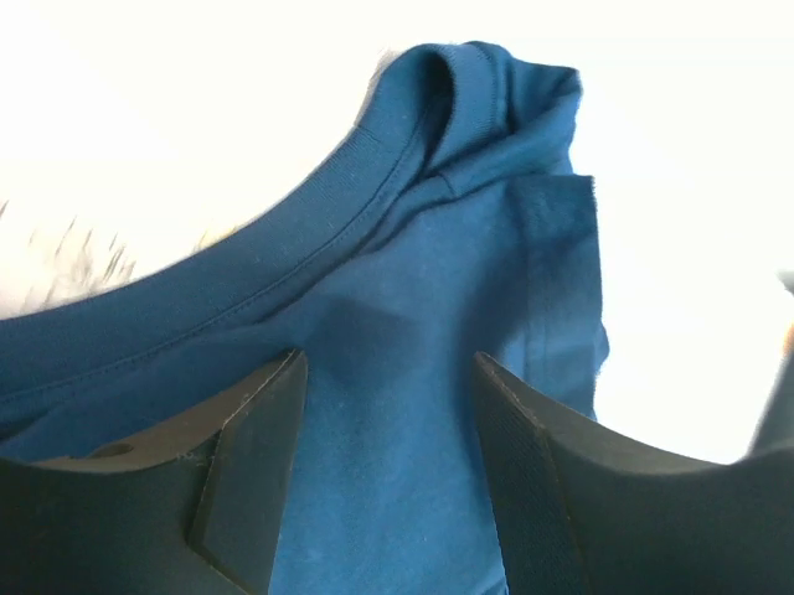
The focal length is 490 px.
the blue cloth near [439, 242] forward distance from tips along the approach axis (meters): 0.034
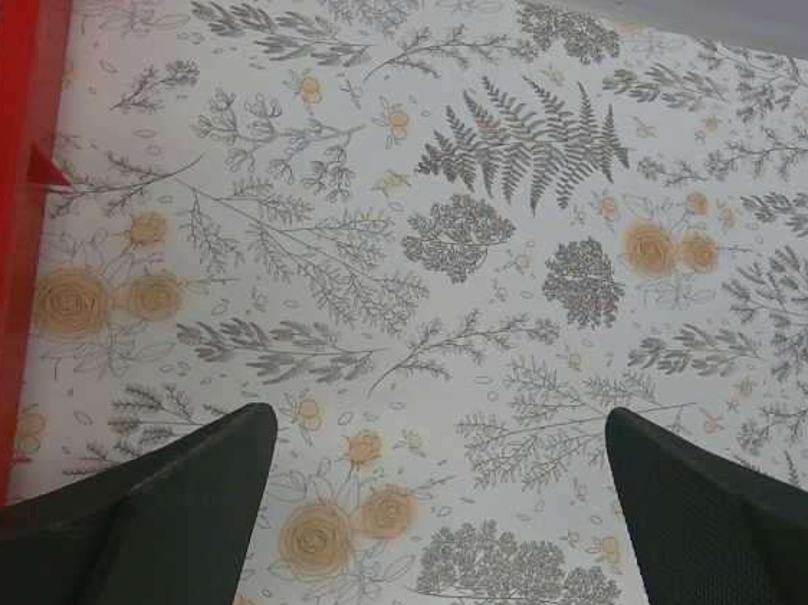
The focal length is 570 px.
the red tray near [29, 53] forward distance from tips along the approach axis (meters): 0.170
